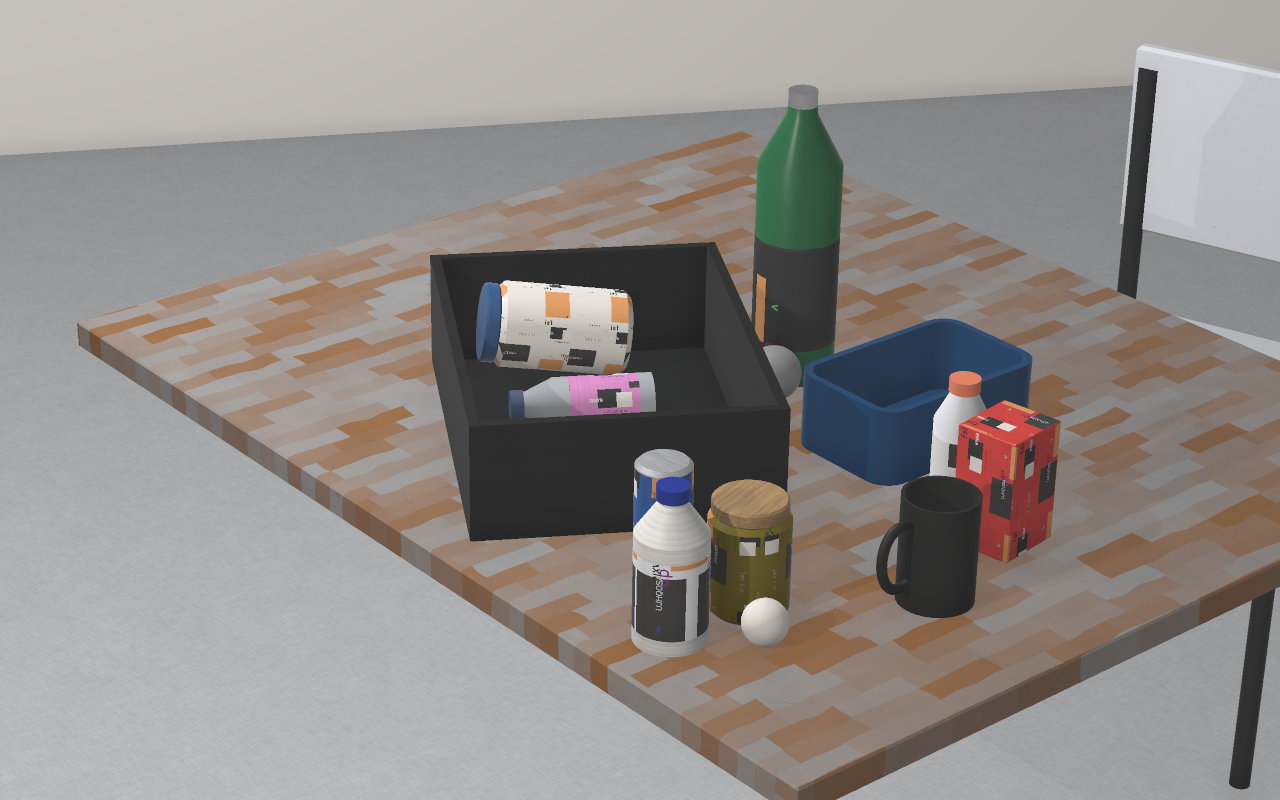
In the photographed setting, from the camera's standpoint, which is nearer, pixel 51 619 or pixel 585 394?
pixel 585 394

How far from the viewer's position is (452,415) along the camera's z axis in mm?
2823

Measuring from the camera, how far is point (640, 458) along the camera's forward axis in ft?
8.405

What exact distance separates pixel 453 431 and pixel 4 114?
3.253 metres

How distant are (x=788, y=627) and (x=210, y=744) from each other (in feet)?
5.207

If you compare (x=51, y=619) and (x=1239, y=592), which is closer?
(x=1239, y=592)

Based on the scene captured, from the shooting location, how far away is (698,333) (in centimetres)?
307.5

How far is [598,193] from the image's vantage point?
3479 millimetres

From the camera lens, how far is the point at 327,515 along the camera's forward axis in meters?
4.507

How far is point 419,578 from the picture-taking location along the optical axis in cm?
433.4

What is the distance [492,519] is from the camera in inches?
105.93

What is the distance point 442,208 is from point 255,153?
0.486m

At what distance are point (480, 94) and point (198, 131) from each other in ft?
1.925

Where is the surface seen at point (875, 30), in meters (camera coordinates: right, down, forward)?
(0.501, -0.786, 6.153)

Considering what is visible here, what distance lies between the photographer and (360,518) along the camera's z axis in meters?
2.764

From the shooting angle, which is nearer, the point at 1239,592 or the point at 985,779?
the point at 1239,592

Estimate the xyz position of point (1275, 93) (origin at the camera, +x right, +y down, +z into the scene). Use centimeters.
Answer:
(85.5, -41.2, 389.3)

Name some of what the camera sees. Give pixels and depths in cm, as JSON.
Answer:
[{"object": "jar", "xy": [749, 546], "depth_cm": 252.5}, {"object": "mug", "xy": [934, 547], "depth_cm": 255.3}]
